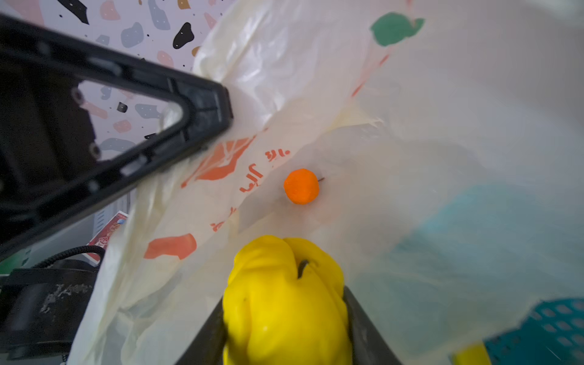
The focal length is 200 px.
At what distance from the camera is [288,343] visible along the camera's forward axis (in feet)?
0.230

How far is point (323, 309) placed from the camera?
0.250 feet

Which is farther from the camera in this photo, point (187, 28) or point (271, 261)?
point (187, 28)

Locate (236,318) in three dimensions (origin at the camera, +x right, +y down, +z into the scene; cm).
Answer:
(-1.9, 4.7, 7.5)

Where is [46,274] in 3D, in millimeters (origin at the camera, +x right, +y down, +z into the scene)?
(-266, 97, 225)

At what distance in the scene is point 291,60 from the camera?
91 millimetres

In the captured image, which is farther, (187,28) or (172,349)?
(187,28)

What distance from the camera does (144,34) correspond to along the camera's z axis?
0.370m

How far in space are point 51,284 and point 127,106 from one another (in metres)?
0.331

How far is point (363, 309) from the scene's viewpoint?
76 millimetres

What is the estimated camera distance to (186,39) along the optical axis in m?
0.400

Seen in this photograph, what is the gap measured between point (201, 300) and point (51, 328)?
14.5 cm

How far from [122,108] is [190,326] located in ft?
1.358

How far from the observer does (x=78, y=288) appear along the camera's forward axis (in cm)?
23.6

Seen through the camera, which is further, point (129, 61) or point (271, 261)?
point (271, 261)

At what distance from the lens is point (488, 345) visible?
0.199 metres
